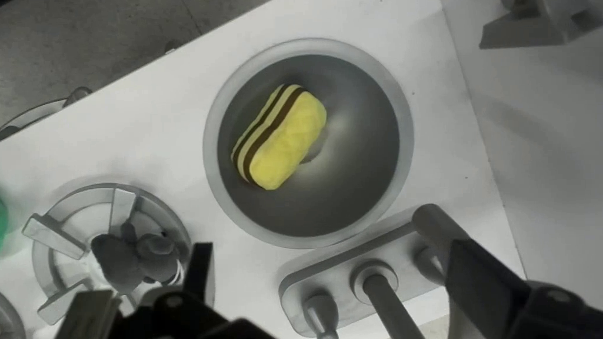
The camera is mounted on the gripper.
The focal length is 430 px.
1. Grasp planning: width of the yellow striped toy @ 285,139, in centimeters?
5.3
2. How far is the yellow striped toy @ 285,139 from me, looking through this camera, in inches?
13.7
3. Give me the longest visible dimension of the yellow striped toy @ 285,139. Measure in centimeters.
8.7
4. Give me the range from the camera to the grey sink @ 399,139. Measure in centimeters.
35.1
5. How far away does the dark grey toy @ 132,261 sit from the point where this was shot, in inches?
12.9
